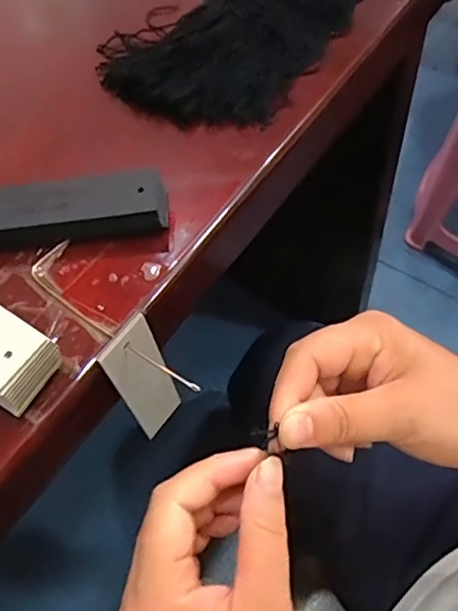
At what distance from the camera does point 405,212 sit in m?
1.355

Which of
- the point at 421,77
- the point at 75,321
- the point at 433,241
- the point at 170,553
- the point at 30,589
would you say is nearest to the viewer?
the point at 170,553

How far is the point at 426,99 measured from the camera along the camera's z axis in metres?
1.280

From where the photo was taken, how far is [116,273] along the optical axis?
32.0 centimetres

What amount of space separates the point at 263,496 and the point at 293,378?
5.1 centimetres

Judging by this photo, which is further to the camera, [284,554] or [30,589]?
[30,589]

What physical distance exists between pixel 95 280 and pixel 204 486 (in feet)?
0.444

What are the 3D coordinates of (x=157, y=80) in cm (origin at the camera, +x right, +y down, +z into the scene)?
(-4.7, -14.8, 36.5)

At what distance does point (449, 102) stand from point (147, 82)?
1139 millimetres

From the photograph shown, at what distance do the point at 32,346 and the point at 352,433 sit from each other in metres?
0.153

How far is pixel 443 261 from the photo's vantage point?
1.123 meters

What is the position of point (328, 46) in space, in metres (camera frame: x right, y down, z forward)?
(0.072, -0.189, 0.400)

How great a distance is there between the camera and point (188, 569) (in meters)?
0.227

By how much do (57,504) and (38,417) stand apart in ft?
2.449

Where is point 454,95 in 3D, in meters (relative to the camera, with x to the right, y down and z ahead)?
(0.531, -0.496, 1.288)

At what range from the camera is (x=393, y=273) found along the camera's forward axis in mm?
1121

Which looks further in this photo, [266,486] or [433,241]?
[433,241]

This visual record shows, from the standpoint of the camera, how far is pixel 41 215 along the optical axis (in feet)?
1.053

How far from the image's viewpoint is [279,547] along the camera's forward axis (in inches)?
9.11

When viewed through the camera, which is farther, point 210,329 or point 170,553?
point 210,329

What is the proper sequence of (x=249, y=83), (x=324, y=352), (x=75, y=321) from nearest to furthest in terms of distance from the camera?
(x=324, y=352) → (x=75, y=321) → (x=249, y=83)

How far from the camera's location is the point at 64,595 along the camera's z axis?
0.911 meters

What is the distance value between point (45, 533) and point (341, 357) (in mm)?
823
